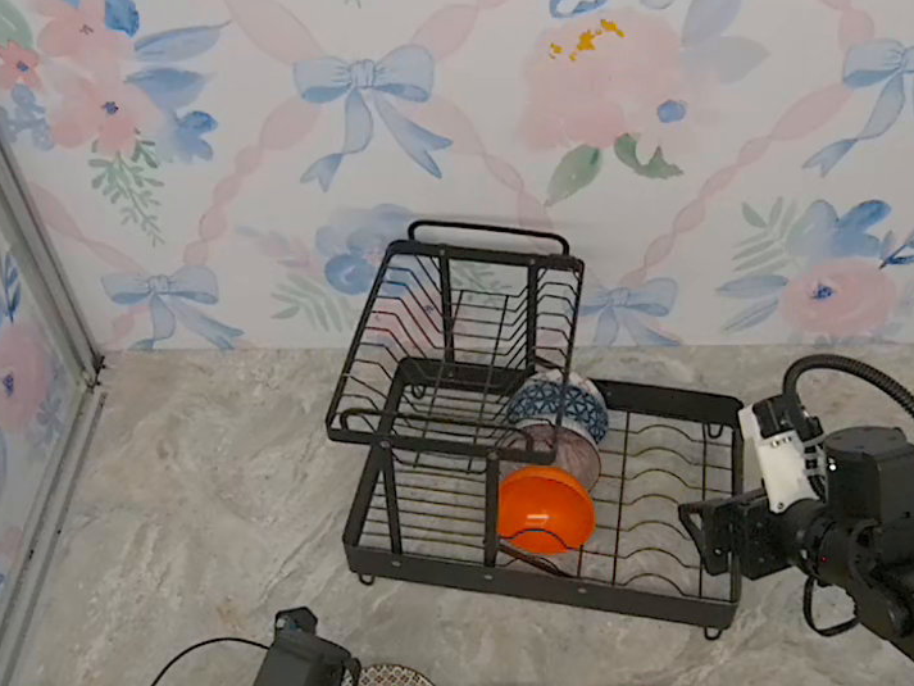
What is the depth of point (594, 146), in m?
1.047
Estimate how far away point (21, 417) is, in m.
1.118
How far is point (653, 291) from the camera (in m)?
1.190
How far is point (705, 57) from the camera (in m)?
0.964
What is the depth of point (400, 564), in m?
0.969
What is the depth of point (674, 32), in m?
0.945
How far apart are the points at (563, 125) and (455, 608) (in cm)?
52.5
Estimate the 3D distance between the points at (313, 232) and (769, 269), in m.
0.552
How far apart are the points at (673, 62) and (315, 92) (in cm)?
36.8
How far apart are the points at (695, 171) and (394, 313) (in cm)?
39.5
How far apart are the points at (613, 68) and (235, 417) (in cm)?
59.1
